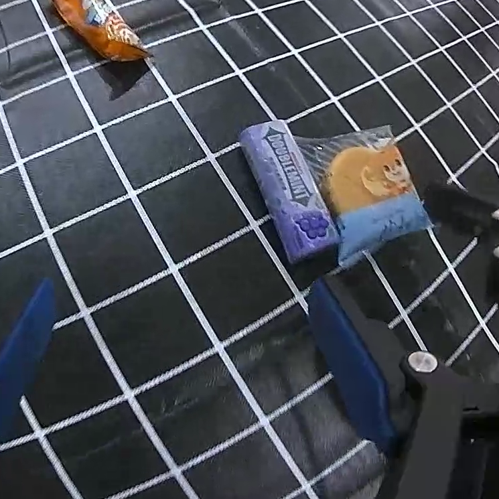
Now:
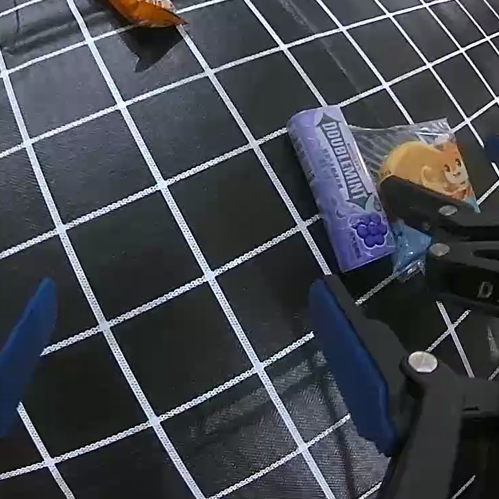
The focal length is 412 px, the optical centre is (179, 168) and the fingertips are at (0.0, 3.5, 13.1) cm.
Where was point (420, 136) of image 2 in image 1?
[362, 141]
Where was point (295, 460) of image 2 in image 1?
[257, 433]
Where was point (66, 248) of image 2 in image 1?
[53, 249]
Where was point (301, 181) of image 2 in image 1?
[253, 185]
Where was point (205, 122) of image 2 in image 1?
[169, 140]
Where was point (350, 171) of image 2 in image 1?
[293, 175]
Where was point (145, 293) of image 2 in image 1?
[119, 284]
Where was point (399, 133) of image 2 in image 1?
[343, 140]
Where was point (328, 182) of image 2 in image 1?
[273, 185]
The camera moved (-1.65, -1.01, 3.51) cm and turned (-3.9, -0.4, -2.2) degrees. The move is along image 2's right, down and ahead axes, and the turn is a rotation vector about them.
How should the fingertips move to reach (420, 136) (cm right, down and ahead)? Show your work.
In image 1: (362, 141)
Lens distortion: too large to triangulate
Depth by eye ≈ 19.4 cm
Right of the camera ≈ 13.0 cm
Down from the camera ≈ -1.7 cm
From the fingertips = (right, down, depth) − fingertips = (13.0, -1.7, 19.4) − (0.0, 3.5, 13.1) = (13.0, -5.2, 6.3) cm
Between the fingers? no
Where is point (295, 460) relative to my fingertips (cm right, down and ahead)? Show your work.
In image 1: (257, 433)
Lens distortion: too large to triangulate
Depth by eye ≈ 14.7 cm
Right of the camera ≈ 5.3 cm
Down from the camera ≈ 13.3 cm
From the fingertips = (right, down, depth) − fingertips = (5.3, 13.3, 14.7) − (0.0, 3.5, 13.1) = (5.3, 9.8, 1.6) cm
Between the fingers? no
